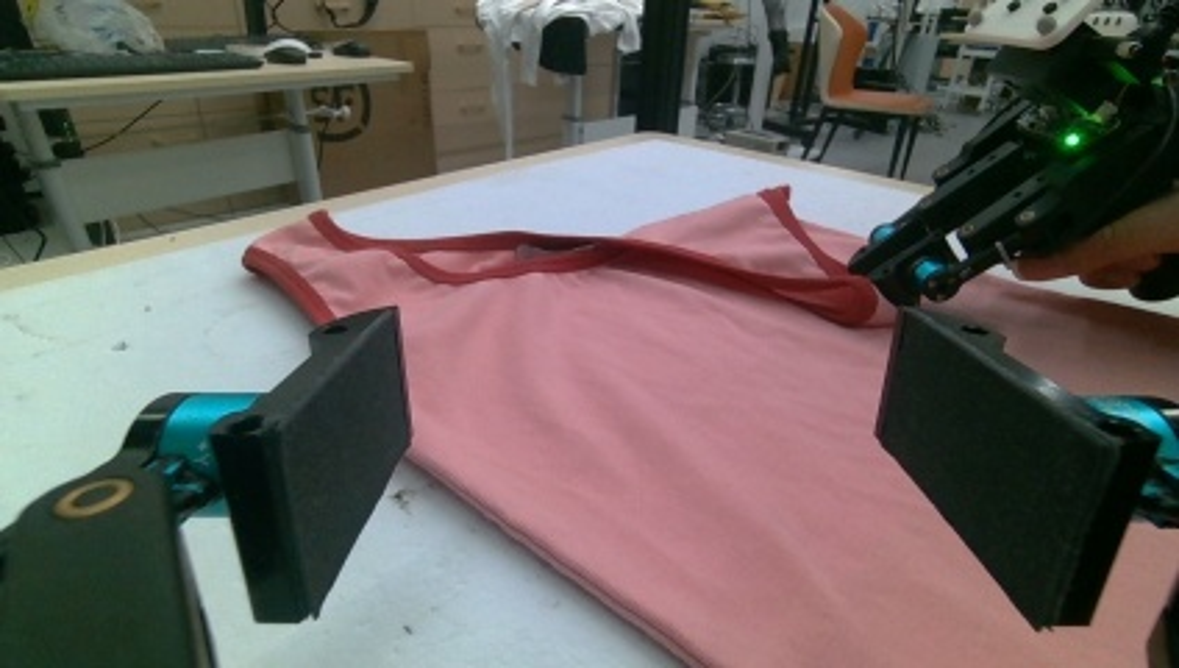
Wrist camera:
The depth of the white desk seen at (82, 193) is 137.1 cm.
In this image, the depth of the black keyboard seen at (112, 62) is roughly 111.1 cm.
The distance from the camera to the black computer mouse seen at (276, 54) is 127.5 cm.
